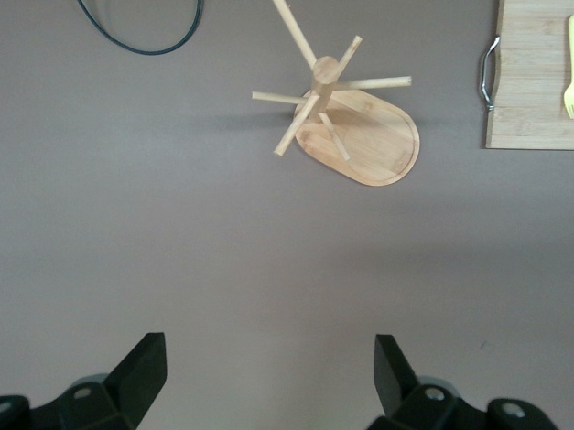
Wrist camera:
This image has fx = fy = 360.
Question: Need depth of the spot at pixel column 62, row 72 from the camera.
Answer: approximately 61.1 cm

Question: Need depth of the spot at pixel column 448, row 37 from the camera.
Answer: approximately 57.8 cm

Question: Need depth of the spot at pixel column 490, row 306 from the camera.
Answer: approximately 63.2 cm

